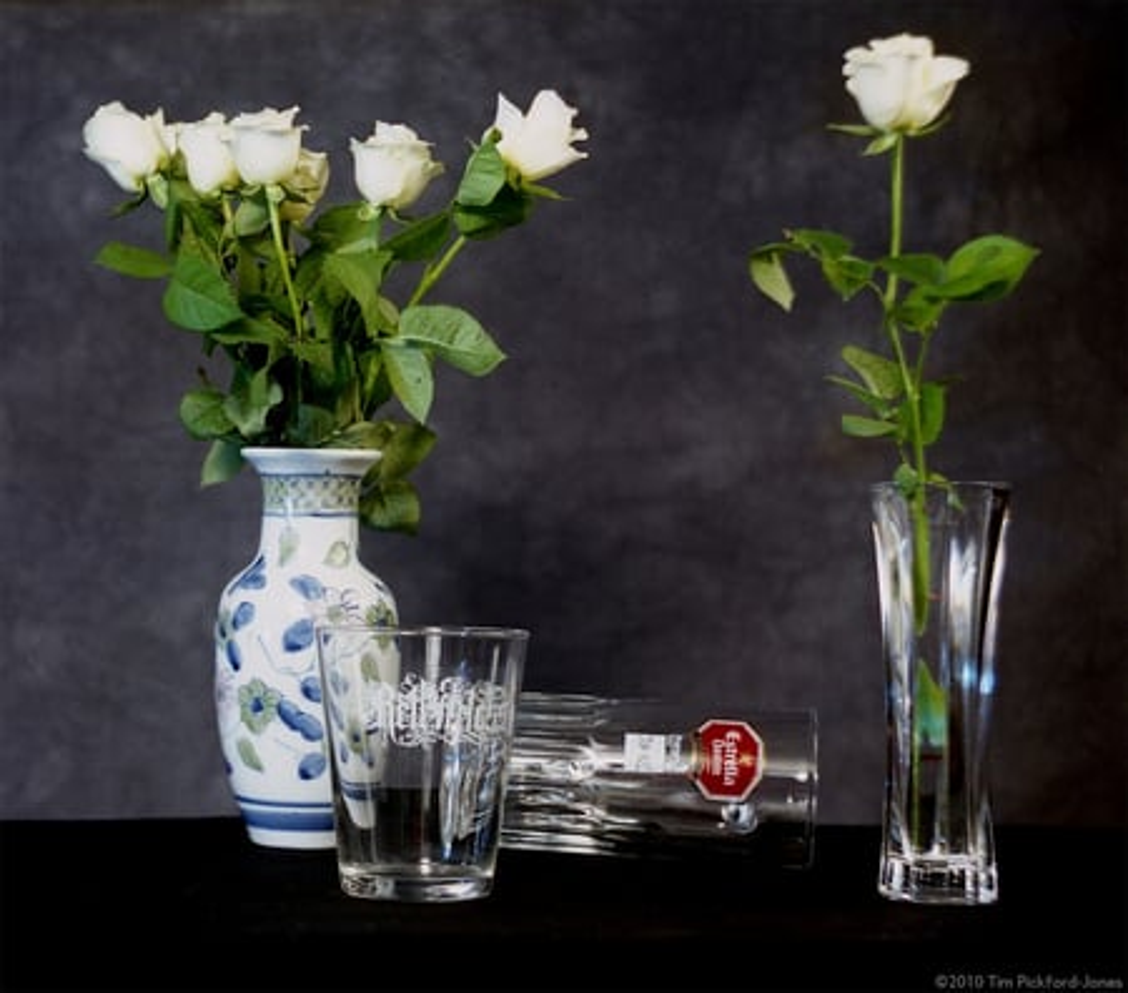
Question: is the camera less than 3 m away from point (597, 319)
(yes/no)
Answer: yes

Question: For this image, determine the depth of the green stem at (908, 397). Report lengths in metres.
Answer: 1.18 m

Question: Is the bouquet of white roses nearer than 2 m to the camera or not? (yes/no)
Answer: yes

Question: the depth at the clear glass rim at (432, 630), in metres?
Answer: 1.15 m

